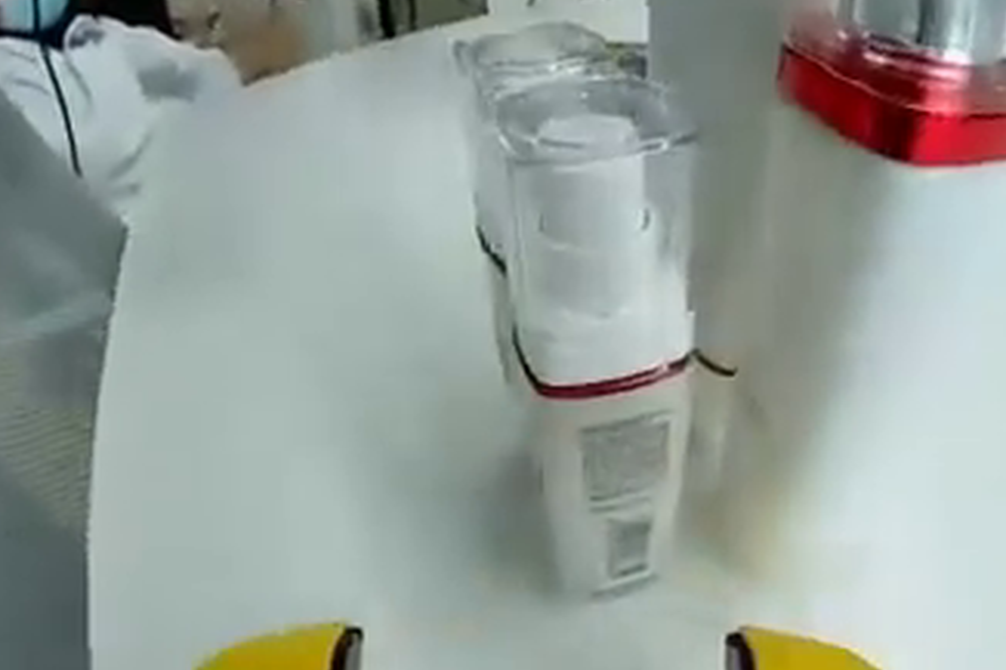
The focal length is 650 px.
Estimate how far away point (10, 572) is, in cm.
17.0
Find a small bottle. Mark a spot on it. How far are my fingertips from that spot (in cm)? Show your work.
Where the fingertips would meet: at (580, 597), depth ≈ 12.8 cm
Small bottle: at (594, 140), depth ≈ 8.7 cm
Forward = object depth − fingertip depth = 8.7 − 12.8 = -4.1 cm
Right of the fingertips ≈ -0.2 cm
Down from the fingertips ≈ -8.2 cm
Distance = √(forward² + right² + down²) = √((-4.1)² + (-0.2)² + (-8.2)²) = 9.2 cm
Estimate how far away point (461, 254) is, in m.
0.28
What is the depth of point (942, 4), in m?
0.07
